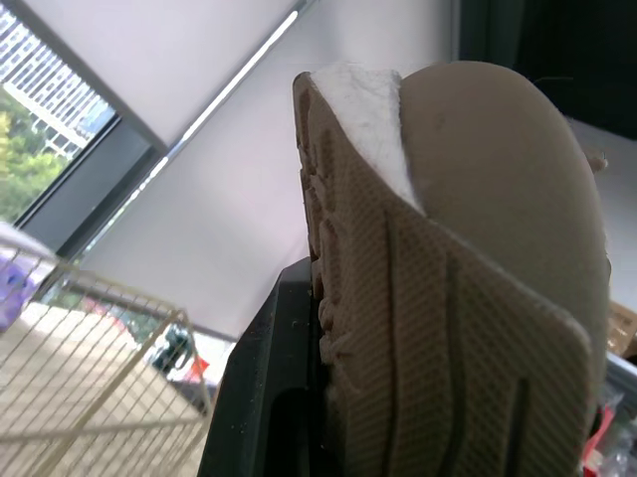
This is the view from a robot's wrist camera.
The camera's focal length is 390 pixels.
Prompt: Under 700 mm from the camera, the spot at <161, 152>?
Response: no

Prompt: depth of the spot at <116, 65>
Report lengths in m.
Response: approximately 0.910 m

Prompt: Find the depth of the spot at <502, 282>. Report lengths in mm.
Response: approximately 49 mm

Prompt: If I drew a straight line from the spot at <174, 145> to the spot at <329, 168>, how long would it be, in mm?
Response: approximately 1164 mm

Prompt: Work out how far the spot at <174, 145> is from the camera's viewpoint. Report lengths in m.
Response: approximately 1.120 m

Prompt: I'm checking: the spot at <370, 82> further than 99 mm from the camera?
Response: no

